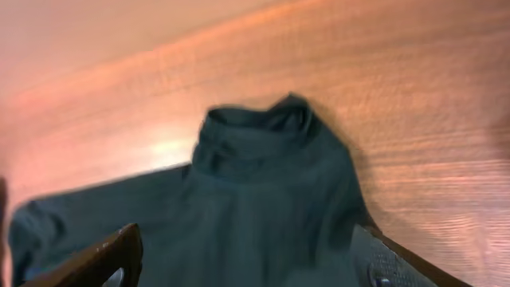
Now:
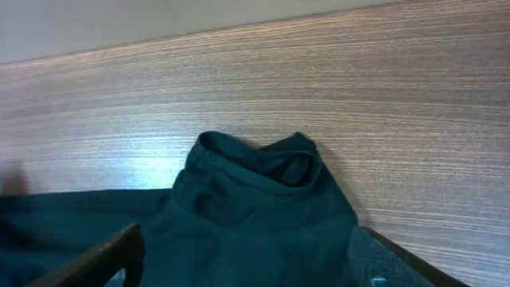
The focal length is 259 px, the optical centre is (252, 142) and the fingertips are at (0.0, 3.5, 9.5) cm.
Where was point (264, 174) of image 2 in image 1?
[266, 131]
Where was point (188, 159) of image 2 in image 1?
[200, 132]
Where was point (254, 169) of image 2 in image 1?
[257, 128]
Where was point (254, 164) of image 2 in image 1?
[257, 124]
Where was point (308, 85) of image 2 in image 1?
[294, 55]
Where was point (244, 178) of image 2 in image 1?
[249, 138]
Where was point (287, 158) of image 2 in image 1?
[284, 114]
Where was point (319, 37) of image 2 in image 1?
[298, 14]
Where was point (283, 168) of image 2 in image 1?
[282, 123]
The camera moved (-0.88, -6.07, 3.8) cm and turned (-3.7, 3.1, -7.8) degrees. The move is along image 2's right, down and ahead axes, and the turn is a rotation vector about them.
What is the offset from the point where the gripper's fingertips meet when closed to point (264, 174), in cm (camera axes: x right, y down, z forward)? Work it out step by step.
Match in image 1: (266, 131)
Lens distortion: small
With the camera's turn undone = (266, 131) rotated by (3.7, -3.1, 7.8) degrees = (255, 115)
Parallax in y = 115 - 174 = -59 px
Pixels from centre = 115 - 142 = -27 px
Depth = (focal length * move down - pixels from centre * move ahead) / parallax = (259 * (-6.07) - (-27) * 3.8) / (-59) = (-1572.13 - (-102.6)) / (-59) = -1469.53 / (-59) = 24.9 cm
Right of the camera = (x - centre x) * depth / focal length = (264 - 252) * 24.9 / 259 = 1.2 cm
Down from the camera = (y - centre y) * depth / focal length = (174 - 142) * 24.9 / 259 = 3.1 cm
From the fingertips = (right, down, depth) - fingertips = (1.2, 3.1, 24.9) - (0.0, 3.5, 9.5) = (1.2, -0.4, 15.4) cm
Would closing now pinch that exact spot? no
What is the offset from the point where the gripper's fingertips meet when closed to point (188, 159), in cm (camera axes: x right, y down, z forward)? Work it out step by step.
Match in image 1: (200, 132)
Lens distortion: small
With the camera's turn undone = (200, 132) rotated by (3.7, -3.1, 7.8) degrees = (188, 107)
Parallax in y = 107 - 159 = -52 px
Pixels from centre = 107 - 142 = -35 px
Depth = (focal length * move down - pixels from centre * move ahead) / parallax = (259 * (-6.07) - (-35) * 3.8) / (-52) = (-1572.13 - (-133)) / (-52) = -1439.13 / (-52) = 27.7 cm
Right of the camera = (x - centre x) * depth / focal length = (188 - 252) * 27.7 / 259 = -6.8 cm
Down from the camera = (y - centre y) * depth / focal length = (159 - 142) * 27.7 / 259 = 1.8 cm
From the fingertips = (right, down, depth) - fingertips = (-6.8, 1.8, 27.7) - (0.0, 3.5, 9.5) = (-6.8, -1.7, 18.2) cm
Would closing now pinch that exact spot? no
